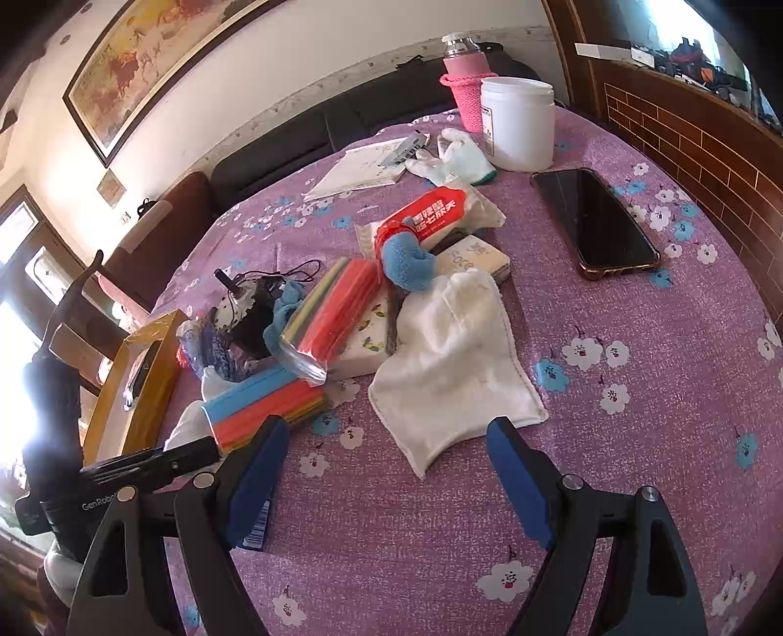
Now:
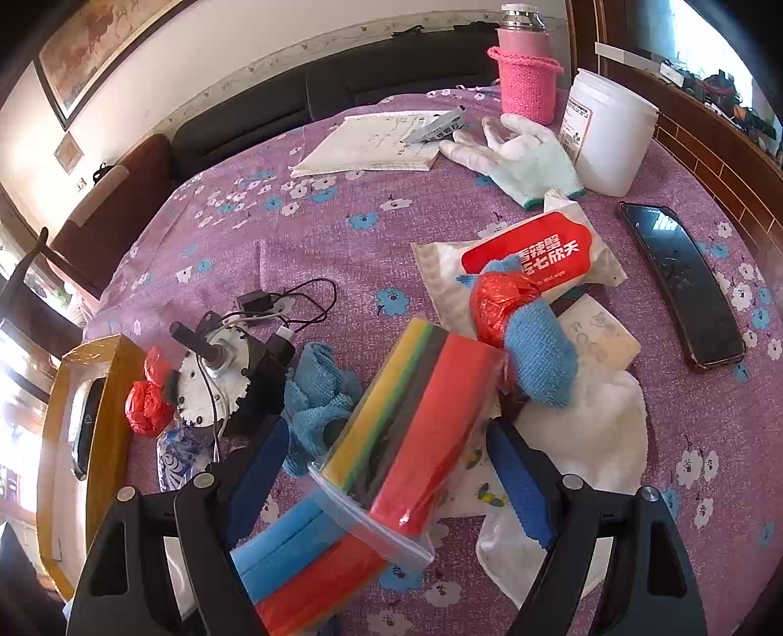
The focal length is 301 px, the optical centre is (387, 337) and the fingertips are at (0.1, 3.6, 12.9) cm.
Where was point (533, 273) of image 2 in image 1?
[425, 227]
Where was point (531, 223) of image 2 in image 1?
[425, 197]
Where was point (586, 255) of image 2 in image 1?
[461, 207]
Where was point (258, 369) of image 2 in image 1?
[260, 293]
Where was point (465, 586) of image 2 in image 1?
[366, 430]
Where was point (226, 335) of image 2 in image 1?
[247, 283]
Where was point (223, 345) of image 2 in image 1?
[244, 287]
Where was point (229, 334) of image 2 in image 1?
[249, 283]
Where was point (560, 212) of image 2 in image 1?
[445, 186]
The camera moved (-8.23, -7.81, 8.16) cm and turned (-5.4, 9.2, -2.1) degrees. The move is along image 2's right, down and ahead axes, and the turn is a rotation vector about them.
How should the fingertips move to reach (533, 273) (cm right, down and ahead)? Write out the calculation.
Match in image 1: (425, 227)
Lens distortion: too large to triangulate
Estimated depth: about 14.6 cm
Right of the camera: about 7.9 cm
Down from the camera: about -3.5 cm
From the fingertips = (right, down, depth) - fingertips = (7.9, -3.5, 14.6) - (0.1, 3.6, 12.9) = (7.8, -7.1, 1.7) cm
Between the fingers? no
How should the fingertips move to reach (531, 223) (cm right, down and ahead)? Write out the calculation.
Match in image 1: (425, 197)
Lens distortion: too large to triangulate
Estimated depth: about 14.6 cm
Right of the camera: about 8.1 cm
Down from the camera: about -6.4 cm
From the fingertips = (right, down, depth) - fingertips = (8.1, -6.4, 14.6) - (0.1, 3.6, 12.9) = (8.0, -10.0, 1.7) cm
Between the fingers? no
